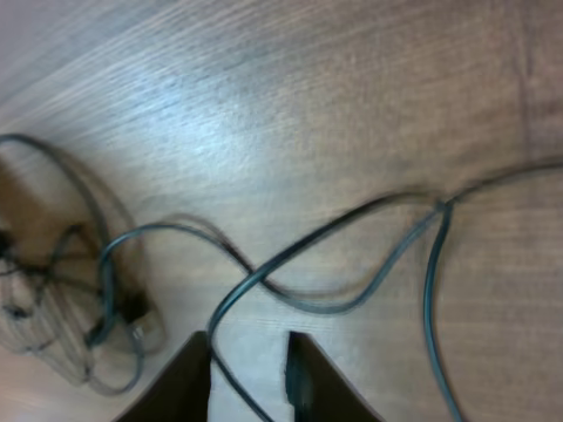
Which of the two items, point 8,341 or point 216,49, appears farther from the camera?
point 8,341

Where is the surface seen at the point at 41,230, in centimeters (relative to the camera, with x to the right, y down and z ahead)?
(-19.2, 1.6, 28.9)

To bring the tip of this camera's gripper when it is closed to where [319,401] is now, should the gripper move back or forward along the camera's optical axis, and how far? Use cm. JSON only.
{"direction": "back", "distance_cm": 3.3}

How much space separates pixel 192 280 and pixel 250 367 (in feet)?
0.218

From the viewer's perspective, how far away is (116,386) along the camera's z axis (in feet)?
1.045

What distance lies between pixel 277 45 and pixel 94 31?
0.370 ft

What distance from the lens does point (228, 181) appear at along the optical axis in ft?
0.659

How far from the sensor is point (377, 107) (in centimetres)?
15.9

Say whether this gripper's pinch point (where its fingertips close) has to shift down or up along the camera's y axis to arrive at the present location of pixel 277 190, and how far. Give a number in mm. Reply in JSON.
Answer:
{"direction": "up", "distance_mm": 45}

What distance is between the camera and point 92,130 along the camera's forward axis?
23.0 centimetres

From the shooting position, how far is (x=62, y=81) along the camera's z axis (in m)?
0.226

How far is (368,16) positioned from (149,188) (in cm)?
15.1

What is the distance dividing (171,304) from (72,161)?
0.388 ft

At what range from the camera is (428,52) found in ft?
0.476

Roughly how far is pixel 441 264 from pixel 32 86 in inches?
10.52

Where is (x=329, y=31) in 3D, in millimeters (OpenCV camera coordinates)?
(19, -73, 156)

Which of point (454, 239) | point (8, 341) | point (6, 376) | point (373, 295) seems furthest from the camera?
point (6, 376)

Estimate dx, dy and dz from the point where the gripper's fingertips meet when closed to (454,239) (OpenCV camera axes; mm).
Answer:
(79, -23, 70)

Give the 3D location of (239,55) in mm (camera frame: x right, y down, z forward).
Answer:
(-20, -72, 175)

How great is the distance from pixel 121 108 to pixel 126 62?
1.04 inches

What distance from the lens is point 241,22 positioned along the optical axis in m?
0.169

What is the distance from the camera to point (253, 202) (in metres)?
0.199

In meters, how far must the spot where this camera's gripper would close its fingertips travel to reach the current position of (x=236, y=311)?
0.139

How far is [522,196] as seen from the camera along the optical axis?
0.149m

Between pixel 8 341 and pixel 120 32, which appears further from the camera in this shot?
pixel 8 341

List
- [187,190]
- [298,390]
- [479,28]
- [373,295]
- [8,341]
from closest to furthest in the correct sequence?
[298,390]
[479,28]
[373,295]
[187,190]
[8,341]

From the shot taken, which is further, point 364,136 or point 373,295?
point 373,295
